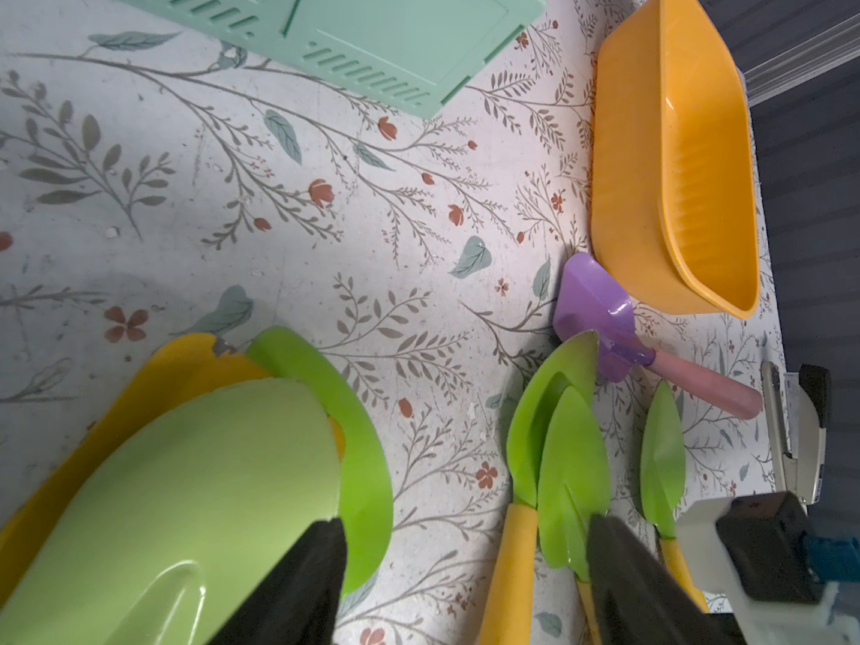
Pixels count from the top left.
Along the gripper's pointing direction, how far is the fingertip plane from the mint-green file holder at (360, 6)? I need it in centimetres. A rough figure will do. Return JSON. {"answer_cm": 12}
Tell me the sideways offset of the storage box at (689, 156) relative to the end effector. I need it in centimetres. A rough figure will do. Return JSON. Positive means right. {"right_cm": 23}
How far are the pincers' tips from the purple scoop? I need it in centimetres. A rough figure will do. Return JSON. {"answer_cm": 22}
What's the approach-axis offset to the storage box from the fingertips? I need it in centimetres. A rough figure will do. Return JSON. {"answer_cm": 37}
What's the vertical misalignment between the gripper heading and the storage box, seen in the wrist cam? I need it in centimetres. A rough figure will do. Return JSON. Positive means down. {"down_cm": -3}
